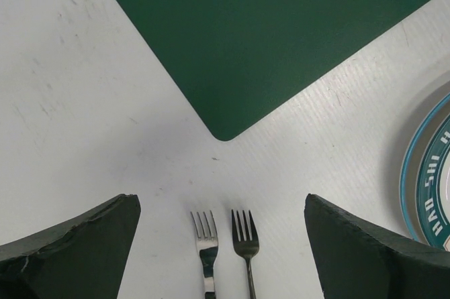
**Question:** hmm, the dark fork near (244, 234)... left of my hand or right?
**Answer:** right

**Question:** From fingertips to the silver fork near (207, 237), what's the distance (centimetres)? Roughly is fine. Number only.
**Answer:** 17

**Question:** From the tips of the fingers, how far forward along the approach axis is the dark fork near (244, 234) (centimetres)? Roughly is fine. Number only.
**Answer:** 6

